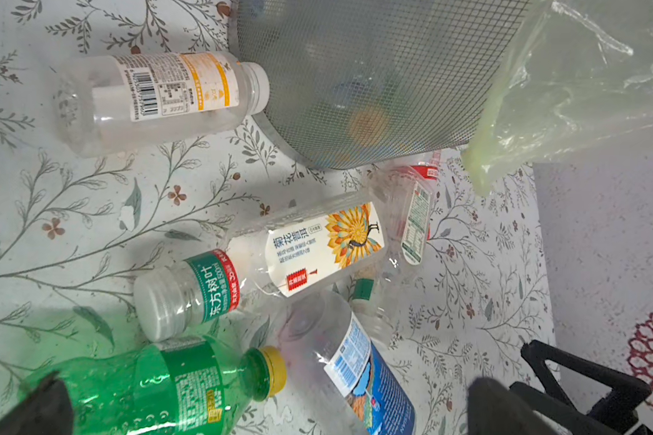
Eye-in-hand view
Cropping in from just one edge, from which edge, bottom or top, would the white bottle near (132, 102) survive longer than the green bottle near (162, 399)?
Bottom.
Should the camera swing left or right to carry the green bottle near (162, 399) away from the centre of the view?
Right.
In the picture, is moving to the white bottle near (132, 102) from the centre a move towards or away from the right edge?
Away from.
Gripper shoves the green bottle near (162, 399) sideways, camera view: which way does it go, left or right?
Left.
